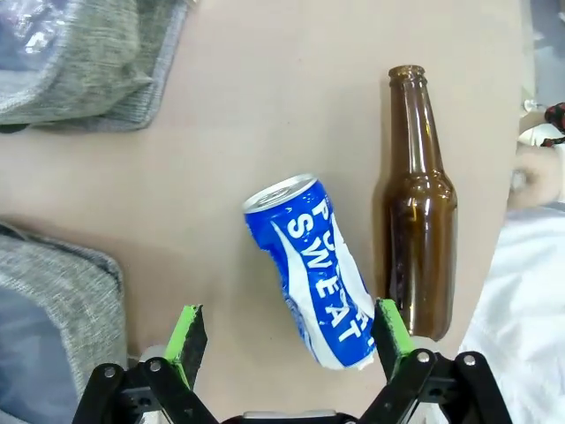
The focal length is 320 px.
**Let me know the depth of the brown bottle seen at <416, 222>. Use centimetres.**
18.7 cm

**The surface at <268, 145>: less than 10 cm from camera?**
No

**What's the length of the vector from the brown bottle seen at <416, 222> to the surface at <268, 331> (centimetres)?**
13.7 cm

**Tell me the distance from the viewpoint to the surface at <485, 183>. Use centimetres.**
23.8 cm

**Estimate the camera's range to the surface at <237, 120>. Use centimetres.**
20.6 cm

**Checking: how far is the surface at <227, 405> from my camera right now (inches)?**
9.7 in

